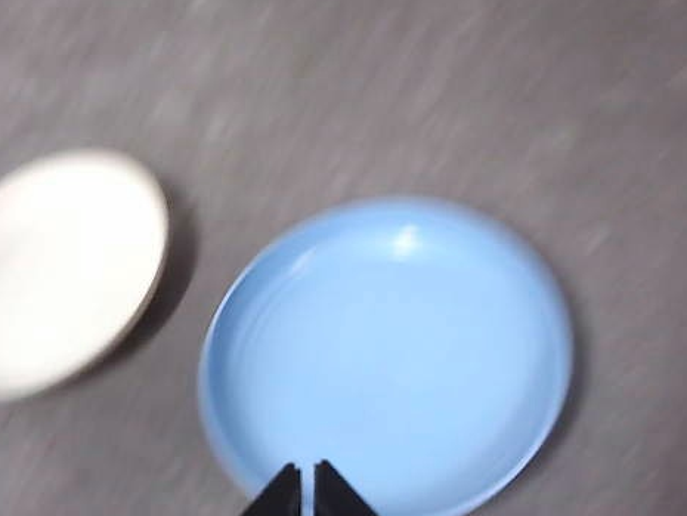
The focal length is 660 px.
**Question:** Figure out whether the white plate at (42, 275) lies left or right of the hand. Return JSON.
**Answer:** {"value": "left"}

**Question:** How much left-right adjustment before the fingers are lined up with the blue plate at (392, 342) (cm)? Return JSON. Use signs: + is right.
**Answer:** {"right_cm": 5.1}

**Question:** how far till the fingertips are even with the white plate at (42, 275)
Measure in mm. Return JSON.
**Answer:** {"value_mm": 366}

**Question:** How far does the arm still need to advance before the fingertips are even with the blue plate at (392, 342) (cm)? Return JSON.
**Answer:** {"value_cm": 25.1}

